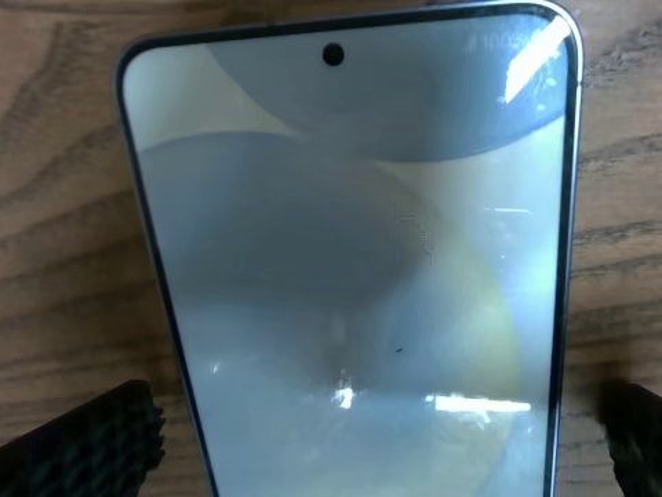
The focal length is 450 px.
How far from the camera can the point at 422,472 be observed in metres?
0.094

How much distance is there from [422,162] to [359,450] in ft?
0.202

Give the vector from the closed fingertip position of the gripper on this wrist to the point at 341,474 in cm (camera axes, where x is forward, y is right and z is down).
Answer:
(0.2, -0.6, 1.5)

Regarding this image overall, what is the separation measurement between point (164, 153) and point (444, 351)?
62mm

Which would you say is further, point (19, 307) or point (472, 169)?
point (19, 307)

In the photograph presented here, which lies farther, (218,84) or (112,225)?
(112,225)

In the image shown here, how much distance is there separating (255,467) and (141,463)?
0.023 metres

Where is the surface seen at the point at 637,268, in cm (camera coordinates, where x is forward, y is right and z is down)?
(8.2, 6.0, 0.4)

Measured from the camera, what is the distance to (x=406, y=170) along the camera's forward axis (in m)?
0.075

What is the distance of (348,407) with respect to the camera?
92mm

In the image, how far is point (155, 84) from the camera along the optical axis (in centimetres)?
7.7

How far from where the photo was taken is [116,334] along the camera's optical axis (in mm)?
104

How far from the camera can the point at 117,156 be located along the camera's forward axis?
91 mm

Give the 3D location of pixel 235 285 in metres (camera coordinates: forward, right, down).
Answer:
(0.086, -0.018, 0.007)

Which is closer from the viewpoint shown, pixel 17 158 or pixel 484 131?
pixel 484 131

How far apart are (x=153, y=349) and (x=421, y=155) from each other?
7.3 cm

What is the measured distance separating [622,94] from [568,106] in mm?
15

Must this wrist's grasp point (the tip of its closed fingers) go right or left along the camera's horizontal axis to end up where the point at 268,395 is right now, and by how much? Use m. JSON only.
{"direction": "left", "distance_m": 0.021}

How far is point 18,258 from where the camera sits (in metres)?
0.102

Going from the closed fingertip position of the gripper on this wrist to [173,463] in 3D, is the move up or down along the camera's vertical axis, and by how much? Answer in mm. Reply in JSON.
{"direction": "down", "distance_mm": 19}

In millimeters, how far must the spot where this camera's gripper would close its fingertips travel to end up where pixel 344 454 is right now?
11

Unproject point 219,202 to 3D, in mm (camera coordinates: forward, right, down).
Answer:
(82, -19, -8)

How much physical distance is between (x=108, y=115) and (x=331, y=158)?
45 mm

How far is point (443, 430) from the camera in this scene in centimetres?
9.0

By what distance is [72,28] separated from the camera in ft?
0.278
